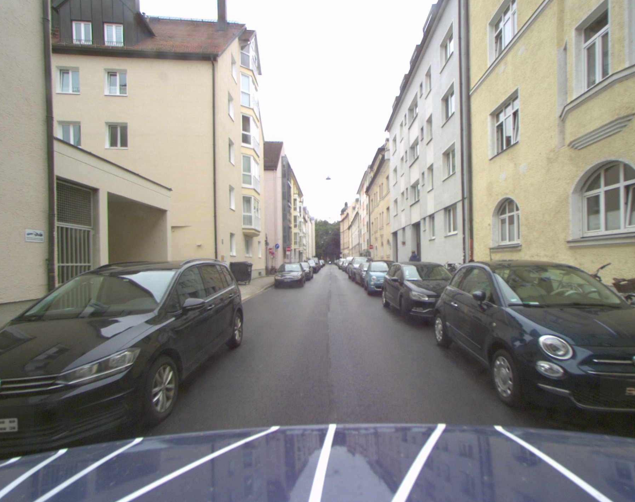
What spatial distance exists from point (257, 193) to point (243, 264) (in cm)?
671

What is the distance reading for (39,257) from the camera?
6667 mm

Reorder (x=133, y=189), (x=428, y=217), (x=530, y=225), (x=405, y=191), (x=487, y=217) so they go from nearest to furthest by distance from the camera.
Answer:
(x=530, y=225) → (x=133, y=189) → (x=487, y=217) → (x=428, y=217) → (x=405, y=191)

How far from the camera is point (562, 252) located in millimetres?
7773

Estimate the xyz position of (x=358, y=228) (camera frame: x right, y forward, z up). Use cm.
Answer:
(902, 6907, 477)

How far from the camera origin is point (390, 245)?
102ft

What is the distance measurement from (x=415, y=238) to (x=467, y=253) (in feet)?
31.3

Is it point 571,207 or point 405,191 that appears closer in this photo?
point 571,207

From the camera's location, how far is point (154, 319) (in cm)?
368

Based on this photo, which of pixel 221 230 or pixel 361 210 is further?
pixel 361 210

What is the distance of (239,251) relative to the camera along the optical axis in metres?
20.8

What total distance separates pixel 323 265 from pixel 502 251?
5634cm

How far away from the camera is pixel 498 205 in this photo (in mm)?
10883

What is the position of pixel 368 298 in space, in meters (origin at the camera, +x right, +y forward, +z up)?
(2.15, 13.25, -2.00)

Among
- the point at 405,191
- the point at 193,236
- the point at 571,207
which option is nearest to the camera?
the point at 571,207

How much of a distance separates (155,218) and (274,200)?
2527 centimetres

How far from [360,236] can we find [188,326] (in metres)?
61.2

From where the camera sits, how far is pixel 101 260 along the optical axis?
842 cm

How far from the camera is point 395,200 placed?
28.1m

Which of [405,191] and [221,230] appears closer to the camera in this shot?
[221,230]

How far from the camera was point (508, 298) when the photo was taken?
17.2 feet

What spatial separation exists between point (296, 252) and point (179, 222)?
120 ft

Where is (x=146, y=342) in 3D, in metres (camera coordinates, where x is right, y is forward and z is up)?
(-1.70, 3.30, -0.92)
